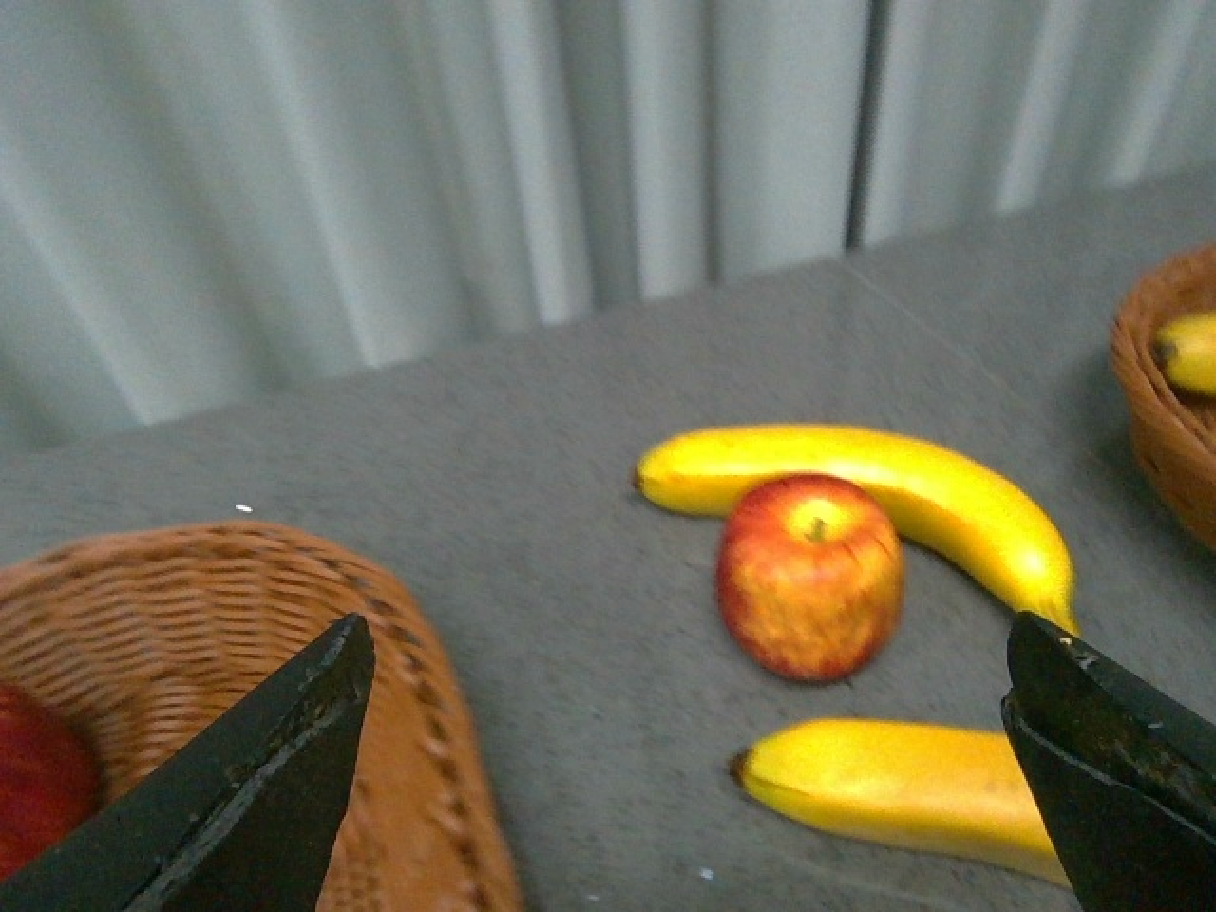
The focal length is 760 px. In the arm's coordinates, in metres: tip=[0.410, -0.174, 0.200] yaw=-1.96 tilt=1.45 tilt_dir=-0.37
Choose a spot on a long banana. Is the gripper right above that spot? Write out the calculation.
Long banana: pixel (914, 787)
Spot straight below the gripper: below the image
Offset right in the image ≈ 0.073 m
Offset up in the image ≈ 0.056 m
Image right, in the arm's axes = (cos(yaw), sin(yaw)) = (cos(-1.96), sin(-1.96)) = (-0.379, -0.925)
Image up, in the arm's axes = (-sin(yaw), cos(yaw)) = (0.925, -0.379)
Move = offset right * image right + offset up * image up = 0.073 * (-0.379, -0.925) + 0.056 * (0.925, -0.379) = (0.024, -0.089) m
Goal = tip + move = (0.410, -0.174) + (0.024, -0.089) = (0.434, -0.263) m
Length of the move = sqrt(0.024^2 + (-0.089)^2) = 0.092 m
Lined up (within 0.02 m)? 0.092 >= 0.02, so no
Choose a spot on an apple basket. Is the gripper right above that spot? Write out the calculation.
Apple basket: pixel (137, 631)
Spot straight below the gripper: below the image
Offset right in the image ≈ -0.201 m
Offset up in the image ≈ 0.125 m
Image right, in the arm's axes = (cos(yaw), sin(yaw)) = (cos(-1.96), sin(-1.96)) = (-0.379, -0.925)
Image up, in the arm's axes = (-sin(yaw), cos(yaw)) = (0.925, -0.379)
Move = offset right * image right + offset up * image up = -0.201 * (-0.379, -0.925) + 0.125 * (0.925, -0.379) = (0.192, 0.139) m
Goal = tip + move = (0.410, -0.174) + (0.192, 0.139) = (0.602, -0.035) m
Length of the move = sqrt(0.192^2 + 0.139^2) = 0.237 m
Lined up (within 0.02 m)? 0.237 >= 0.02, so no
